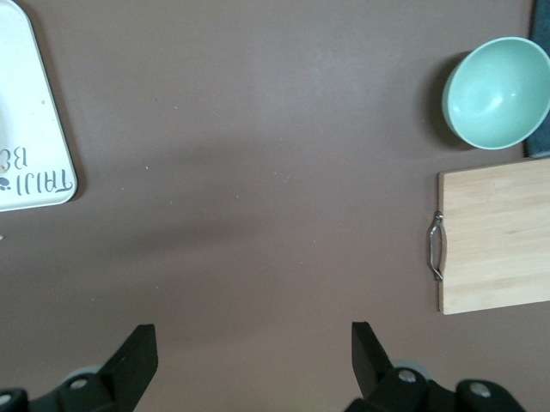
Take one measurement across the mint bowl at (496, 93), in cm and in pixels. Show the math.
Actual size: about 13.5 cm
Edges: (495, 39), (495, 149)
Size in the image = 149 - 39 = 110 px
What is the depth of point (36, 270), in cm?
51.2
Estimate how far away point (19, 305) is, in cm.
52.6
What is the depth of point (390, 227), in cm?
51.1
